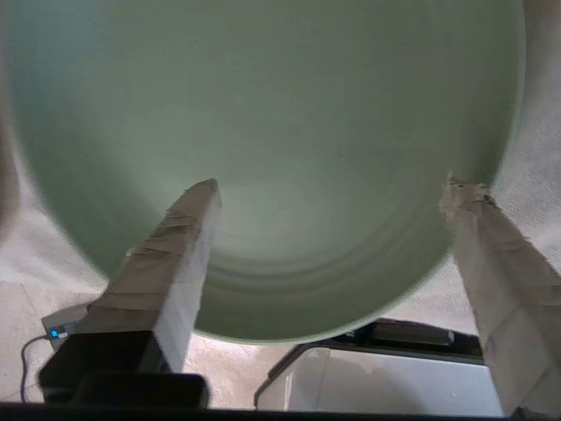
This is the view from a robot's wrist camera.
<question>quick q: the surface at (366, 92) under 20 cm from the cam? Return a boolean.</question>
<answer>true</answer>
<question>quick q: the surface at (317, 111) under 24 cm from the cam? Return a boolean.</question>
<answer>true</answer>
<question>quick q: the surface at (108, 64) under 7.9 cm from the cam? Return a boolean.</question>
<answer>false</answer>
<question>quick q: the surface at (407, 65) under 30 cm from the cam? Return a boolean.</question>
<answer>true</answer>
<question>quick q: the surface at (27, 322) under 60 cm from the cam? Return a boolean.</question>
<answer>false</answer>
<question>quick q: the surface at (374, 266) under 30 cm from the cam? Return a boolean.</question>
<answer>true</answer>
